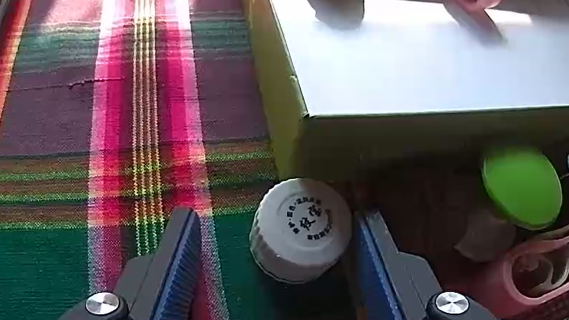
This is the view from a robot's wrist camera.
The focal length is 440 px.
Which way along the image's horizontal axis does the shallow green-and-white box at pixel <290, 79> need to go to meet the green lid? Reply with left or right.
right
Does the white round cap at pixel <301, 229> come in narrower than 3 inches? (Y/N)
Y
Quick one: in the image, is the pink clip right of the shallow green-and-white box at pixel <290, 79> or left of it?
right
